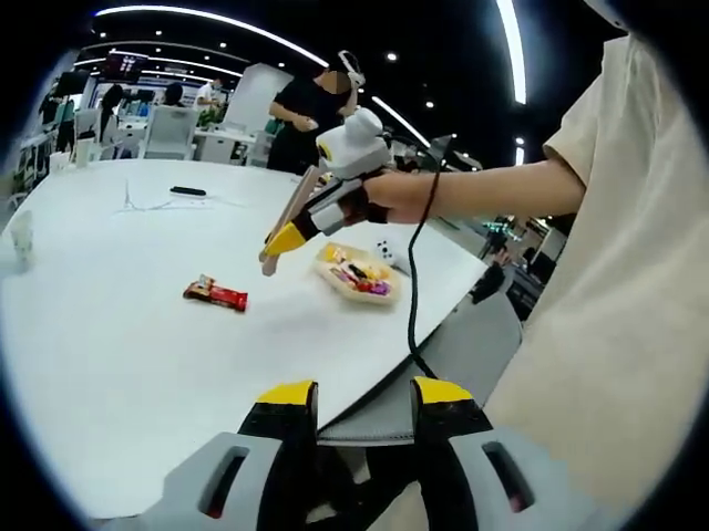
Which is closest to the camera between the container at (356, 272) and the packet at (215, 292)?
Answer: the packet
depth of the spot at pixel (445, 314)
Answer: around 58 cm
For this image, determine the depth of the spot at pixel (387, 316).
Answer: around 46 cm
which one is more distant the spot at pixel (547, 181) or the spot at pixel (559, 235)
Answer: the spot at pixel (559, 235)
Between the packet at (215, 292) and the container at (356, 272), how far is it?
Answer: around 30 cm
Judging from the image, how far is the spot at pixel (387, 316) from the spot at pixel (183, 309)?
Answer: around 36 cm
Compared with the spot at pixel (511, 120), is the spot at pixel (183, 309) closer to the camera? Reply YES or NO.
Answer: YES
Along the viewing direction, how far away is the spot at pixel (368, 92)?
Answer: around 412 cm
